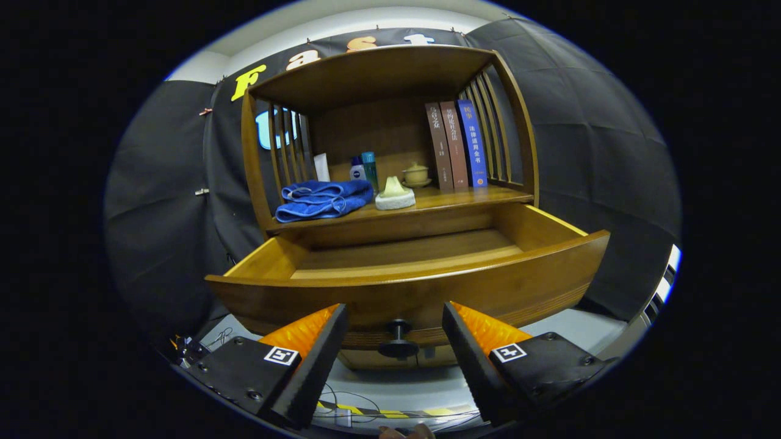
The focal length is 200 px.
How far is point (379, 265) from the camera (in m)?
0.387
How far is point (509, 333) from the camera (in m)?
0.081
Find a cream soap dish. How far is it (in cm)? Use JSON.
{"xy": [395, 195], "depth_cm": 34.8}
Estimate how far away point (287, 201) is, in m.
0.398
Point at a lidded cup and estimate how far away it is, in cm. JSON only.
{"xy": [417, 174], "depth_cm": 53.9}
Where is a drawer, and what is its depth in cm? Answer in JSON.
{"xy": [421, 292], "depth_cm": 14.8}
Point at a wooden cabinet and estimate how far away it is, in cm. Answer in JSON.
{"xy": [390, 79], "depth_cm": 38.0}
